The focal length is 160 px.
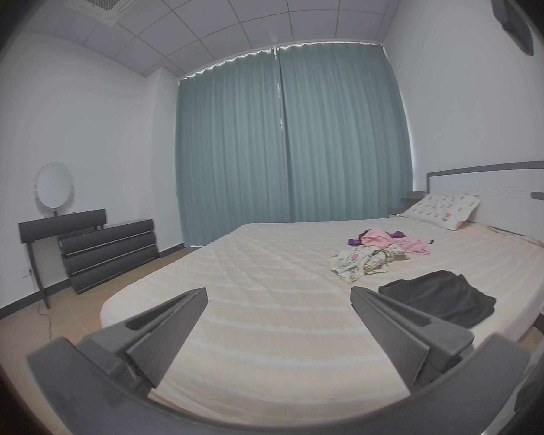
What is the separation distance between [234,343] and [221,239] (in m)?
0.860

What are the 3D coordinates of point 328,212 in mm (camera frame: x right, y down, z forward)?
(676, -55, 1818)

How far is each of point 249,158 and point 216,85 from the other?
1335 millimetres

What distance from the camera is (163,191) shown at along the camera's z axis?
1949 mm

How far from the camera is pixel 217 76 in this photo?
1797 millimetres

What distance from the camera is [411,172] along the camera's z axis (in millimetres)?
1515

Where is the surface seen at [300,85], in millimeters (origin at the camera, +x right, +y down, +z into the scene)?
(361, -1716, 1626)

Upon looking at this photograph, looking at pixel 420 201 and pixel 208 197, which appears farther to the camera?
pixel 208 197

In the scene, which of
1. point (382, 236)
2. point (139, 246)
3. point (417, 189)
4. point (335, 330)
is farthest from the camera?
point (139, 246)

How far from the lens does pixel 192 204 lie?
85.27 inches

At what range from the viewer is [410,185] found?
5.095ft

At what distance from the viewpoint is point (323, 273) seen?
20.74 inches

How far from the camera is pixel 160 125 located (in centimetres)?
177.1

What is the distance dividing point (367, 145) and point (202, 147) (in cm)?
218.9

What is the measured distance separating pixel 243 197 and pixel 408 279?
186.1 centimetres

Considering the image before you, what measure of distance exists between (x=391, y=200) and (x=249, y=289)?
6.549 feet

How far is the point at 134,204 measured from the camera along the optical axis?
5.393 feet

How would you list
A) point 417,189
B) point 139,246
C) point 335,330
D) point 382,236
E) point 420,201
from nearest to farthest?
point 335,330 → point 382,236 → point 420,201 → point 417,189 → point 139,246

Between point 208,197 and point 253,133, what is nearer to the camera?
point 253,133

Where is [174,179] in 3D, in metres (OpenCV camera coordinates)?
(-1.489, -0.568, 2.128)

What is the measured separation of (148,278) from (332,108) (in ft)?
7.486

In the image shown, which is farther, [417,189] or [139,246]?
[139,246]

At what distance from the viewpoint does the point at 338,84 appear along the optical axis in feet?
4.996
